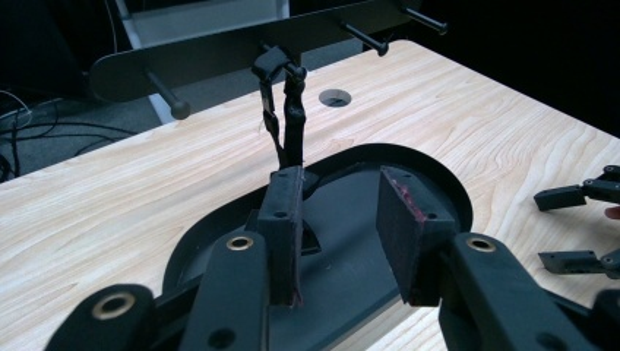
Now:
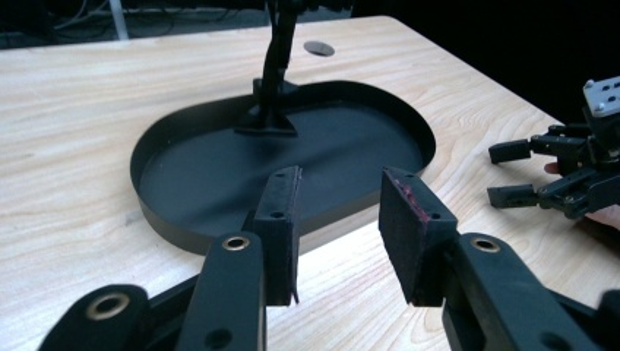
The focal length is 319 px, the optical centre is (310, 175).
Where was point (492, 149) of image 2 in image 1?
[538, 198]
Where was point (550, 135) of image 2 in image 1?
[607, 179]
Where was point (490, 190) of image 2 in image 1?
[542, 256]
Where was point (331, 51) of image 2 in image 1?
[347, 99]
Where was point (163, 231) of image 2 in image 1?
out of view
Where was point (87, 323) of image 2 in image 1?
on the gripper
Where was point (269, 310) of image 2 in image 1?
out of view
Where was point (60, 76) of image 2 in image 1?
[94, 187]
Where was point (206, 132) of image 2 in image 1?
[232, 228]
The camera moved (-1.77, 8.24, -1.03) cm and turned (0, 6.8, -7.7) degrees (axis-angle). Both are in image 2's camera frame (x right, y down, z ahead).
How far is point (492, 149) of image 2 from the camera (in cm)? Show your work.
Match in image 1: (538, 198)
Lens distortion: small
Without the rotation = (538, 198) rotated by (0, -6.8, 7.7) degrees = (481, 222)
Disparity in y = 222 - 149 = 73 px
Pixels from centre = 222 - 175 = 47 px
Depth = (focal length * move down - pixels from centre * move ahead) / disparity = (319 * 8.24 - 47 * (-1.03)) / 73 = (2628.56 - (-48.41)) / 73 = 2676.97 / 73 = 36.7 cm
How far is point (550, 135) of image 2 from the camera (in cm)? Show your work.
Match in image 1: (607, 179)
Lens distortion: small
Without the rotation = (607, 179) rotated by (0, -6.8, 7.7) degrees = (540, 212)
Disparity in y = 212 - 135 = 77 px
Pixels from centre = 212 - 175 = 37 px
Depth = (focal length * move down - pixels from centre * move ahead) / disparity = (319 * 8.24 - 37 * (-1.03)) / 77 = (2628.56 - (-38.11)) / 77 = 2666.67 / 77 = 34.6 cm
